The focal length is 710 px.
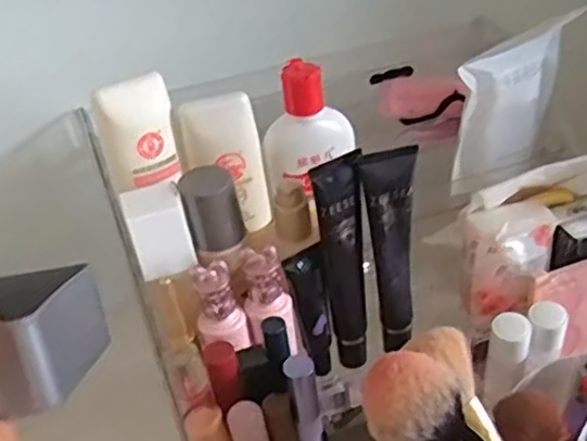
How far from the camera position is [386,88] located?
499mm

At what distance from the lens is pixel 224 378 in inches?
13.97

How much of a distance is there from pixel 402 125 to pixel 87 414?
0.31m

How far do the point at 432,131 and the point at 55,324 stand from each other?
0.935ft

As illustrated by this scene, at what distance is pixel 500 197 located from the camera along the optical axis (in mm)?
438

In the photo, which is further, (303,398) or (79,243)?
(79,243)

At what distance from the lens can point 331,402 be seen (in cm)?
41.1

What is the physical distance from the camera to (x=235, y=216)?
395 millimetres

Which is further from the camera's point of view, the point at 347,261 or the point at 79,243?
the point at 79,243

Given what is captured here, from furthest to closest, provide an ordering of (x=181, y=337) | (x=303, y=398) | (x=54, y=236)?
(x=54, y=236)
(x=181, y=337)
(x=303, y=398)

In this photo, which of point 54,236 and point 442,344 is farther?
point 54,236

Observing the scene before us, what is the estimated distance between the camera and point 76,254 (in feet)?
1.82

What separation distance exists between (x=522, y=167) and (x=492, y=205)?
0.07 metres

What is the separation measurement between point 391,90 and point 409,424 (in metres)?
0.27

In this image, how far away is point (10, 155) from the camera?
528 millimetres

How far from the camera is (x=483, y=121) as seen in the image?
1.516ft

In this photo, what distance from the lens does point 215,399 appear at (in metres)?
0.35

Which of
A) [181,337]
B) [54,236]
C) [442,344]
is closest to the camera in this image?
[442,344]

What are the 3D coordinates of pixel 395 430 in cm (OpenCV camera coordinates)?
(4.4, 9.0, 29.7)

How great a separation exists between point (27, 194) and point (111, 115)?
0.18 m

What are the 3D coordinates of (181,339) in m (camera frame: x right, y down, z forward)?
(-0.060, 0.066, 0.394)

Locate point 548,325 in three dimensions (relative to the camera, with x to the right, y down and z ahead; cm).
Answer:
(14.8, 6.1, 39.7)

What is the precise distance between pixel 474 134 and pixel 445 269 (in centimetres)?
9.3
